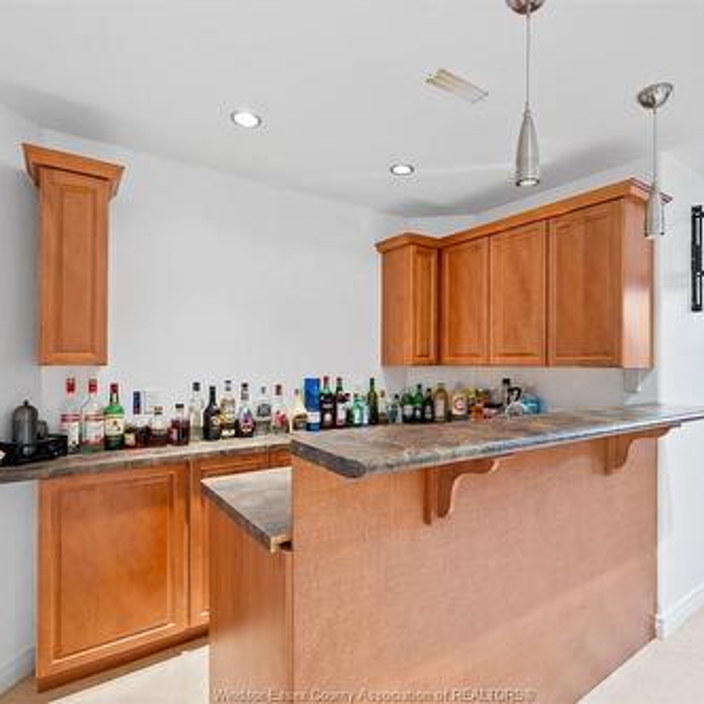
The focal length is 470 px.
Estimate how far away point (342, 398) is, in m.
3.159
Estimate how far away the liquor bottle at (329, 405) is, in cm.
311.3
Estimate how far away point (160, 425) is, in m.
2.430
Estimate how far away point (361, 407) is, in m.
3.283
